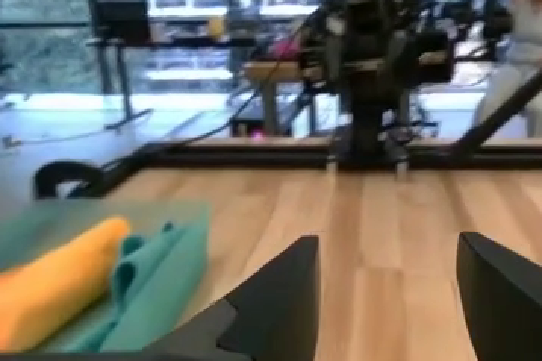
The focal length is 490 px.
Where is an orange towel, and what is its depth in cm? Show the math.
Position in the image: (31, 299)
Endpoints: (23, 266), (54, 332)
Span in pixels = √((54 − 23)² + (332 − 266)²) = 73 px
Actual span ≈ 5.9 cm
Distance from the camera = focal length × actual span / span in pixels = 490 × 5.9 / 73 = 39.6 cm
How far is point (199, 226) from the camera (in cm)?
44.9
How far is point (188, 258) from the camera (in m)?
0.423
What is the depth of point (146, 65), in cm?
409.5
